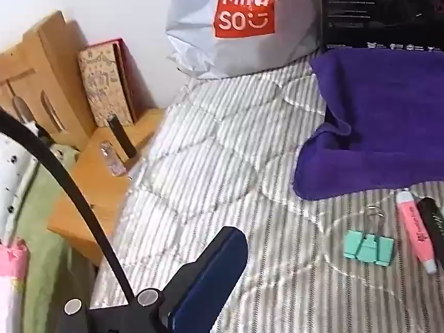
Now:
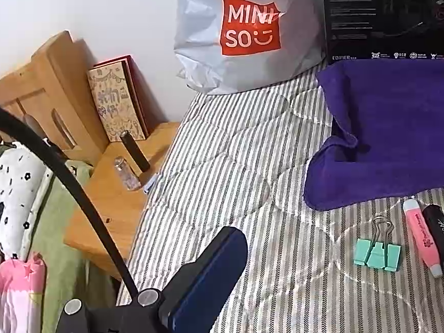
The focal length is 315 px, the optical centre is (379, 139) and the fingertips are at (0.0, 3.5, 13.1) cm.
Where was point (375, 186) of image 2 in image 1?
[368, 176]
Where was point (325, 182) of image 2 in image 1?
[316, 171]
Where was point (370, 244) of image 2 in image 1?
[362, 236]
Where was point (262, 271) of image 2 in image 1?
[249, 263]
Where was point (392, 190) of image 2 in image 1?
[385, 182]
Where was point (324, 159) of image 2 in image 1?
[316, 146]
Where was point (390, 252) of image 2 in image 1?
[382, 245]
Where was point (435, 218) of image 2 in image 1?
[430, 212]
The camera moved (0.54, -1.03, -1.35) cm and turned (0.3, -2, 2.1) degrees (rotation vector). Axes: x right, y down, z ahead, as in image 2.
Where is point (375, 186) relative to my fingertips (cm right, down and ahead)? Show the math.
Same point in image 1: (368, 176)
Lens distortion: small
With the camera's turn undone = (368, 176) rotated by (-0.3, 2, -2.1) degrees = (380, 178)
Disparity in y = 178 - 186 = -8 px, too small to triangulate
Estimated depth: about 32.8 cm
Right of the camera = (x - centre x) * depth / focal length = (375 - 379) * 32.8 / 315 = -0.4 cm
Down from the camera = (y - centre y) * depth / focal length = (186 - 139) * 32.8 / 315 = 4.9 cm
Offset = (right, down, depth) - fingertips = (-0.4, 4.9, 32.8) - (0.0, 3.5, 13.1) = (-0.4, 1.4, 19.7) cm
Would the fingertips close on that exact spot? no
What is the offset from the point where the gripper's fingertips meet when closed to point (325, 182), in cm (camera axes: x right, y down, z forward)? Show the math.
Same point in image 1: (316, 171)
Lens distortion: small
With the camera's turn undone = (316, 171) rotated by (-0.3, 2, -2.1) degrees = (329, 175)
Disparity in y = 175 - 182 = -7 px, too small to triangulate
Estimated depth: about 32.3 cm
Right of the camera = (x - centre x) * depth / focal length = (325 - 379) * 32.3 / 315 = -5.5 cm
Down from the camera = (y - centre y) * depth / focal length = (182 - 139) * 32.3 / 315 = 4.4 cm
Offset = (right, down, depth) - fingertips = (-5.5, 4.4, 32.3) - (0.0, 3.5, 13.1) = (-5.5, 0.9, 19.2) cm
Would the fingertips close on that exact spot? no
